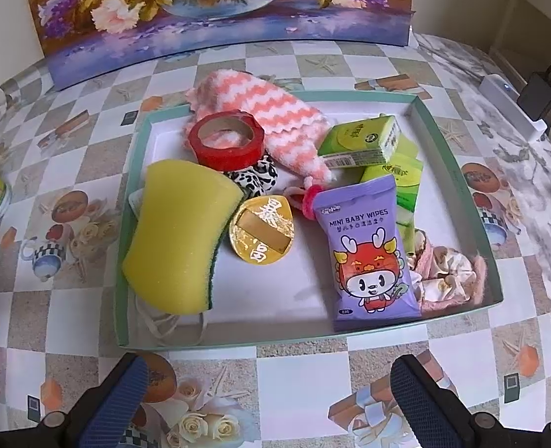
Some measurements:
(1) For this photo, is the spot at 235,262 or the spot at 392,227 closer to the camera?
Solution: the spot at 392,227
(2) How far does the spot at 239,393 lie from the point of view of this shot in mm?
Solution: 187 mm.
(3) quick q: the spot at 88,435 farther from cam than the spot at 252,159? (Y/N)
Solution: N.
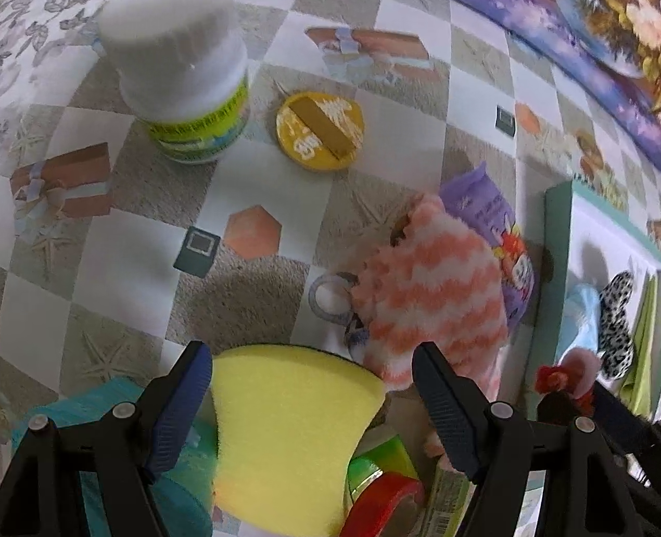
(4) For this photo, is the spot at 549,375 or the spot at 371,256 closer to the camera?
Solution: the spot at 549,375
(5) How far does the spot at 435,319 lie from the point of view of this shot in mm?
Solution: 124 mm.
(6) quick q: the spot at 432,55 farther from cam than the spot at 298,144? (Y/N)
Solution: Y.
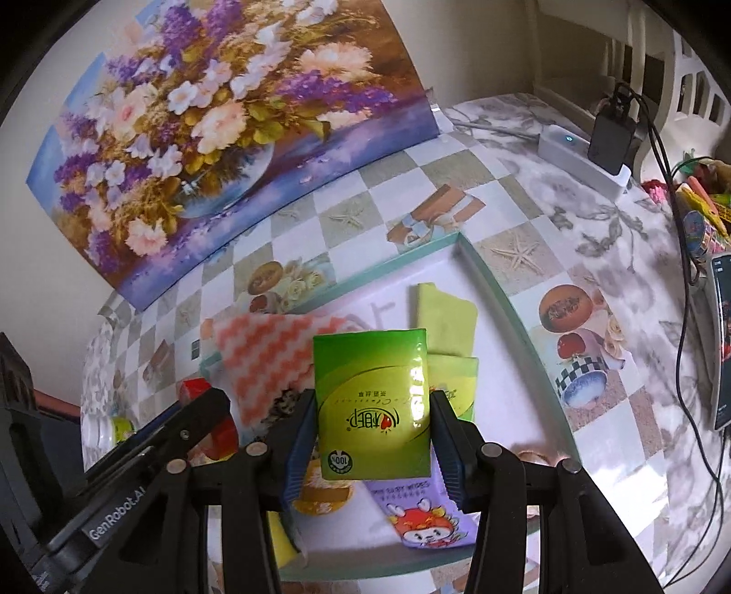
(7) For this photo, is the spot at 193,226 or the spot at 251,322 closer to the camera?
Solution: the spot at 251,322
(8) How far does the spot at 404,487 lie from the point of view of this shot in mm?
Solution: 147 mm.
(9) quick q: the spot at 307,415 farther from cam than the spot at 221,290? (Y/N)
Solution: N.
